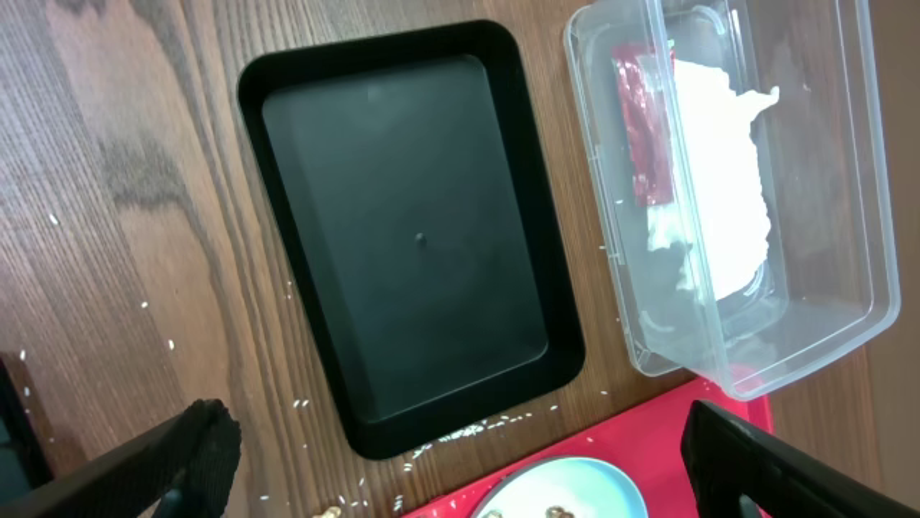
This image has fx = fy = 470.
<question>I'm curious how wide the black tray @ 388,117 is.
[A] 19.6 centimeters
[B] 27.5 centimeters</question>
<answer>A</answer>
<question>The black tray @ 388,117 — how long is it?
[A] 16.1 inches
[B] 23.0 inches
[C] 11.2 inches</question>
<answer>C</answer>
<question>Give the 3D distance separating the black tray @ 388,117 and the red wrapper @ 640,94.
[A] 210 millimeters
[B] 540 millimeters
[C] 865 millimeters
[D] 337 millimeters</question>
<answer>A</answer>
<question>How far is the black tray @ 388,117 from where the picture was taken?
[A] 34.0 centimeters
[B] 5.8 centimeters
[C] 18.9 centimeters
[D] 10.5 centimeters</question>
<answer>A</answer>
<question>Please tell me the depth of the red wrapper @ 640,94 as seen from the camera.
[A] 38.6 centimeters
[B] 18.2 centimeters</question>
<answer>A</answer>
